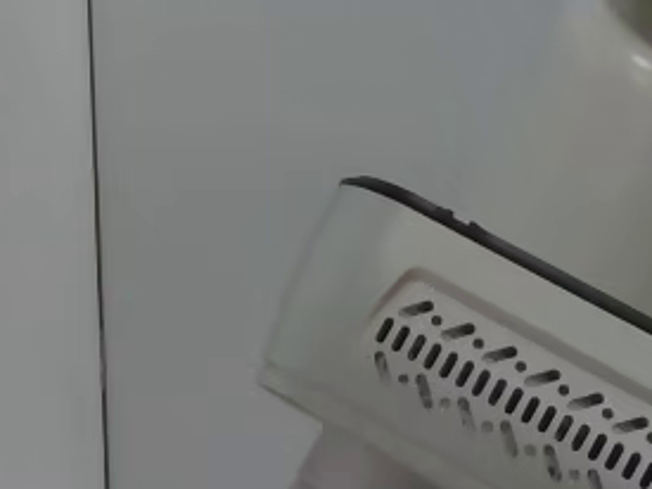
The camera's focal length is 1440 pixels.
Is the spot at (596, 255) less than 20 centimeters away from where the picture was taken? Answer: no
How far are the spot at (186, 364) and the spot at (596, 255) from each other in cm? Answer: 68.3 centimeters
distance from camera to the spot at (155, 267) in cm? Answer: 100.5 centimeters
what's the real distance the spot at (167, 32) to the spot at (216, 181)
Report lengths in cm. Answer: 10.7 centimeters
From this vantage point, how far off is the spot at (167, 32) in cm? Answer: 98.6 centimeters
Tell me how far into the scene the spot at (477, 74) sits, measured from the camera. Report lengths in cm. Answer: 93.6 centimeters
